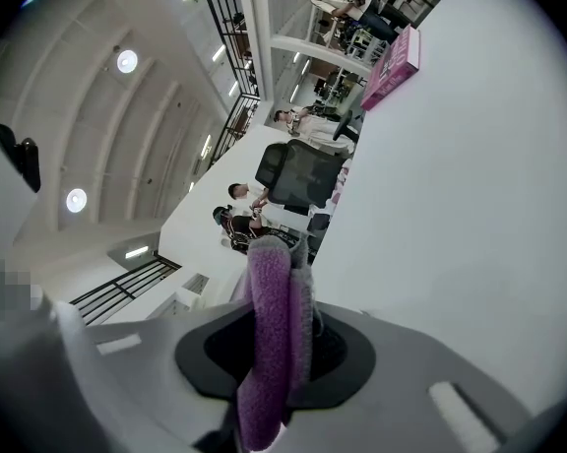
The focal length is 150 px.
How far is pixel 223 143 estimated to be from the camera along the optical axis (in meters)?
4.518

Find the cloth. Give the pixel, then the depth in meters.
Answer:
(275,349), 0.069 meters

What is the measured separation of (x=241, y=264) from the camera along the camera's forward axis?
3328 millimetres

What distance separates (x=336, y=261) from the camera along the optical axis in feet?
1.041

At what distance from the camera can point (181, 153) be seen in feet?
18.080

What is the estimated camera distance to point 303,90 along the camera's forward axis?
5.085 meters

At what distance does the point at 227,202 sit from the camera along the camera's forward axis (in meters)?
3.151

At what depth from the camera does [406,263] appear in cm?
14.2

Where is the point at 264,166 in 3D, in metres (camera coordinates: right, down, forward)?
(-0.143, -0.448, 1.070)

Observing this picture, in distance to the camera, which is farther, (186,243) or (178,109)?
(178,109)

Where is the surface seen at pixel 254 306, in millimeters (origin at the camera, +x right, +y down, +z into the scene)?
(-16, 45, 77)

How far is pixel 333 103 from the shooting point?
4.975 m

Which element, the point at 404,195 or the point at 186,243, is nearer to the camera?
the point at 404,195

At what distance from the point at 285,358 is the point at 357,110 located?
4351 mm

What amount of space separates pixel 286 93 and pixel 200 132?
437.2 centimetres

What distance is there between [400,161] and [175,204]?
8.371 metres

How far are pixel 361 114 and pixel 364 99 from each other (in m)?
3.316

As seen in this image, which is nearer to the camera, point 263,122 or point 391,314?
point 391,314
